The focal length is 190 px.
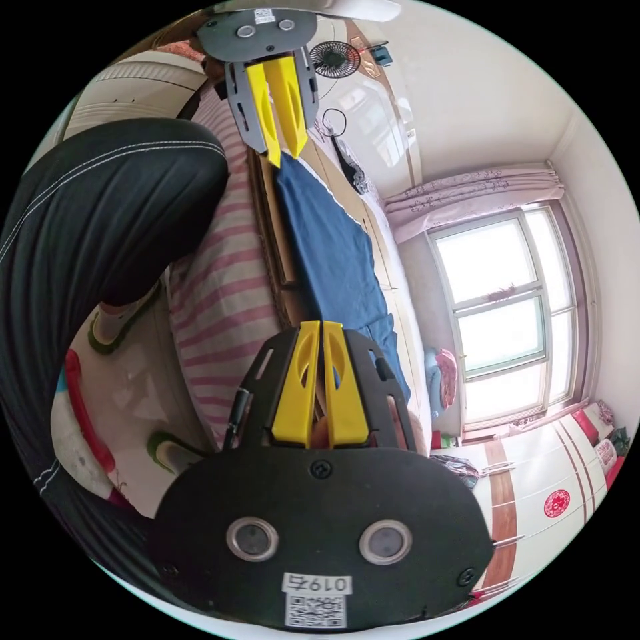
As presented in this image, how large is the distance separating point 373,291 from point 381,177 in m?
2.405

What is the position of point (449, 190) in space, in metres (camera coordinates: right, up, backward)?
(2.012, 2.058, -2.028)

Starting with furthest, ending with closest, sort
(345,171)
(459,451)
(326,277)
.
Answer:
(459,451), (345,171), (326,277)

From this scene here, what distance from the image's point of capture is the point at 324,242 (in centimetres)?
35.5

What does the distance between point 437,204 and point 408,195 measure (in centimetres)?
48.1

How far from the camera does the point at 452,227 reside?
2.526 meters

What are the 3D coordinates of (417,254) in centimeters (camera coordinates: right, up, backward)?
(160.8, 113.8, -269.3)

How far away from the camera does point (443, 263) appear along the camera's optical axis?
2.731 metres

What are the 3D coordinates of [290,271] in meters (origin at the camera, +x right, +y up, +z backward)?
(-0.041, 0.079, -0.274)

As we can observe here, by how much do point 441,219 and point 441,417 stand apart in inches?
132.25

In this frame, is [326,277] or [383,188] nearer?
[326,277]

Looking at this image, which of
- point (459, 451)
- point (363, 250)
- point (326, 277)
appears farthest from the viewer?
point (459, 451)

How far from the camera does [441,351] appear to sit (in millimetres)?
2405

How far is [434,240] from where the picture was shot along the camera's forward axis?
272.5cm

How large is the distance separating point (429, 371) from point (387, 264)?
182.4 cm

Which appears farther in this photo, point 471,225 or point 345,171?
point 471,225

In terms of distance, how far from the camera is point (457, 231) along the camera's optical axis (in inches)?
98.61

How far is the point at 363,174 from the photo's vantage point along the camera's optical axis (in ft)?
3.338

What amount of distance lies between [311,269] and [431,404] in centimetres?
272.3

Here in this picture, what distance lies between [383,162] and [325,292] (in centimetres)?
245.8

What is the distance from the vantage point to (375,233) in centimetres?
105.2

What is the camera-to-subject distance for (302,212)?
30.4 cm

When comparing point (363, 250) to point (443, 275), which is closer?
point (363, 250)
